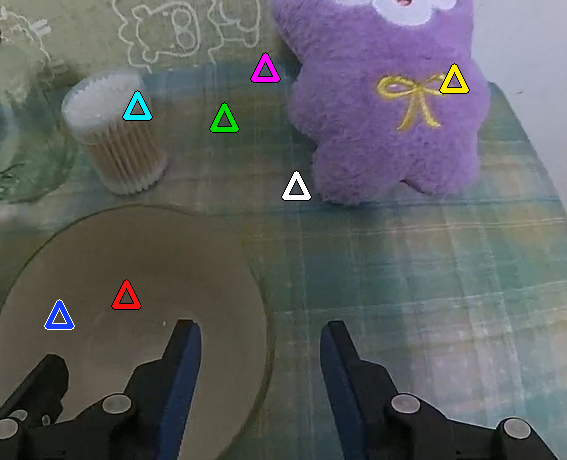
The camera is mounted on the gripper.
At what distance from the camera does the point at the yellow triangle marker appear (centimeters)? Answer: 19.4 centimetres
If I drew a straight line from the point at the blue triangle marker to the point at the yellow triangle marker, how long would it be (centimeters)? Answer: 24.2 centimetres
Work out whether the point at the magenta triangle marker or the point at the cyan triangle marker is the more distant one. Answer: the point at the magenta triangle marker
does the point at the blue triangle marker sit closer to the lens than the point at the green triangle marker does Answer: yes
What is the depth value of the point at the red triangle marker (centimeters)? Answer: 16.1 centimetres
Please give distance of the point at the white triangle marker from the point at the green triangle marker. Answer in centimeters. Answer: 9.3 centimetres
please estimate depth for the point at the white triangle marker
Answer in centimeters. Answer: 25.6 centimetres
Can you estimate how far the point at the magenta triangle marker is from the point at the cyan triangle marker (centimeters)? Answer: 14.3 centimetres
